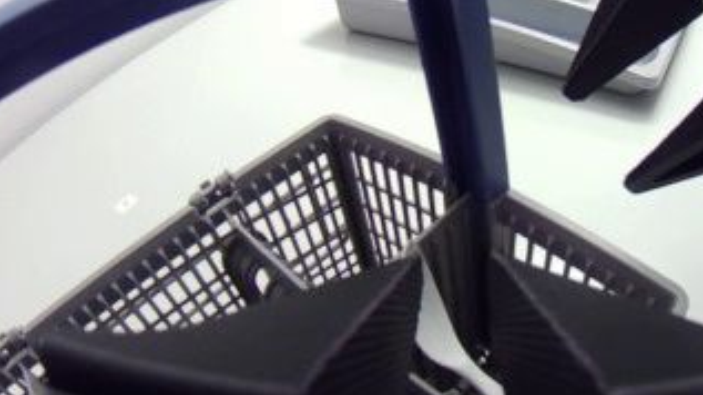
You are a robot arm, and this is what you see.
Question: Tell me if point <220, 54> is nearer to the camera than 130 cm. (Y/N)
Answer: Y

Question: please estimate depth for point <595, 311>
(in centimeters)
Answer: 6.3

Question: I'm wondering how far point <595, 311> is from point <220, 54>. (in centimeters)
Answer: 56.1

